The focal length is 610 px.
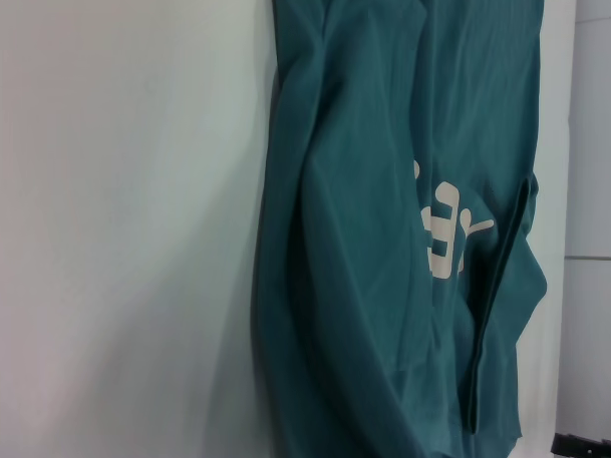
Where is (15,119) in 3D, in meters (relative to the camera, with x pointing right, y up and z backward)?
(-0.063, 0.024, -0.133)

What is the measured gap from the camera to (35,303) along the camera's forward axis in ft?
0.452

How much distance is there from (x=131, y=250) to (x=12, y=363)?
4.2 centimetres

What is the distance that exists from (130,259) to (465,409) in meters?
0.323

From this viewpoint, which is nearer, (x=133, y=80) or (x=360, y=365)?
(x=133, y=80)

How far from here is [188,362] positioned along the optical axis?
0.183 m

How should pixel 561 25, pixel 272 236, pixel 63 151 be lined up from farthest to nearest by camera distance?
pixel 561 25 → pixel 272 236 → pixel 63 151

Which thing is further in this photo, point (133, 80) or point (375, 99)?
point (375, 99)

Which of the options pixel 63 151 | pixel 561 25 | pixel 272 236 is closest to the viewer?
pixel 63 151

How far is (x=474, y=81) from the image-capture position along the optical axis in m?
0.432

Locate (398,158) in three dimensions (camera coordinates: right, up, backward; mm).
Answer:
(45, 34, -293)

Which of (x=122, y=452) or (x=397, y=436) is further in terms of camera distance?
(x=397, y=436)

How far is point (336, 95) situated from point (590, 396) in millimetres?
786

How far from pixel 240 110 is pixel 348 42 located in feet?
0.214

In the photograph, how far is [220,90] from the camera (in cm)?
19.5

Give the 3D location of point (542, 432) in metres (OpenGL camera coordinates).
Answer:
(0.282, -0.244, -0.740)

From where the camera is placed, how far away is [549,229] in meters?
0.762

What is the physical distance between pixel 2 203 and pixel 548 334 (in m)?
0.753

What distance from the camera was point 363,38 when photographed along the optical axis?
25.2 cm

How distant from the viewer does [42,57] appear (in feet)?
0.454

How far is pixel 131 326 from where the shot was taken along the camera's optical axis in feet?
0.535

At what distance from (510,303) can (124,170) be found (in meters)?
0.385

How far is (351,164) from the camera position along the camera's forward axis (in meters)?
0.235
